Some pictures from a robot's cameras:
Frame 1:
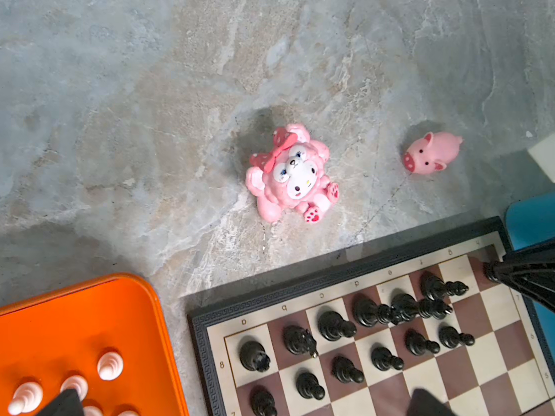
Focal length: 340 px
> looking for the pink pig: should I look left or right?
right
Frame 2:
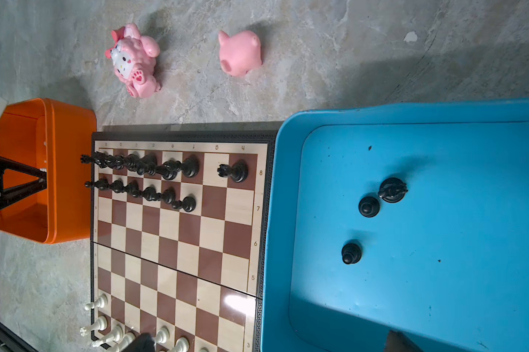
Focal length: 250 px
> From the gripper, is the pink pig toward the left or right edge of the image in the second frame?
left
